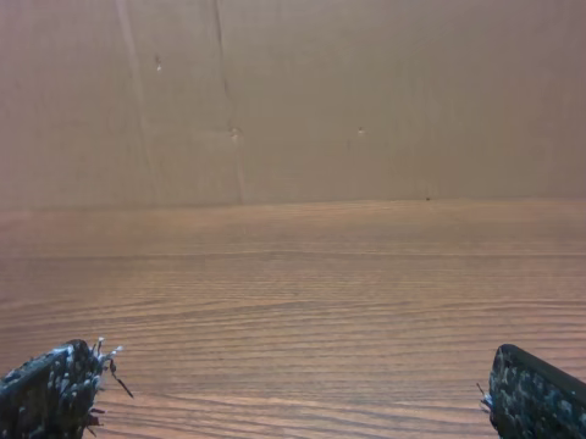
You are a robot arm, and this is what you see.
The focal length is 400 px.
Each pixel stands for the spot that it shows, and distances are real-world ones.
The Euclidean distance from point (553, 231) to point (300, 404) measures 39.7 cm.
The camera's distance to point (582, 203) comes out to 55.5 cm.
A straight line from point (462, 384) to point (281, 151) would be 41.5 cm long.
Comparing point (281, 151) and point (300, 404), the more distant object is point (281, 151).
Comparing how far point (553, 231) and point (462, 384) are from the camera, the farther is point (553, 231).
Of point (524, 251) and point (237, 21), the lower depth value goes to point (524, 251).
The actual distance between point (524, 251) and point (237, 21) is close to 47.4 cm.
